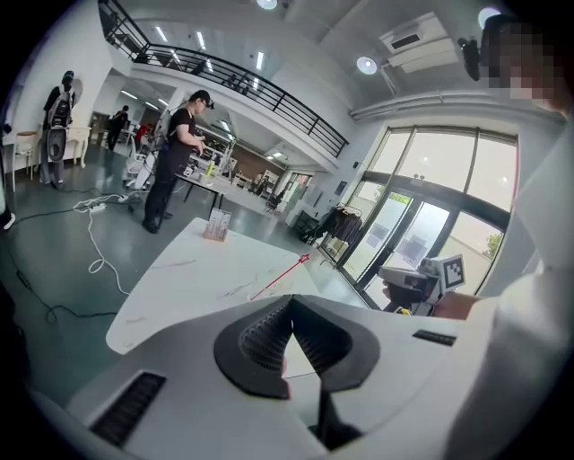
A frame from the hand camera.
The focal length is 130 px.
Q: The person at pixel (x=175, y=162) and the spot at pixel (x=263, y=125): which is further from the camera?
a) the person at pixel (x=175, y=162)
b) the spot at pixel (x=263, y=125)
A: b
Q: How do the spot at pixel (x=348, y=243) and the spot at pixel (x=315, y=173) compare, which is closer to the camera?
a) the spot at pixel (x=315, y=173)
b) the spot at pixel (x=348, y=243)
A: b
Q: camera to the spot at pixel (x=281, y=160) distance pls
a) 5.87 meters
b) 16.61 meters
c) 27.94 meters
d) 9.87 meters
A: a
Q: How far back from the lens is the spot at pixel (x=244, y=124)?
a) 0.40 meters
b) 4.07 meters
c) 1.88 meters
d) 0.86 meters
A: b
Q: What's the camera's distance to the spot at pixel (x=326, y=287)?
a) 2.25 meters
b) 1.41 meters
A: a
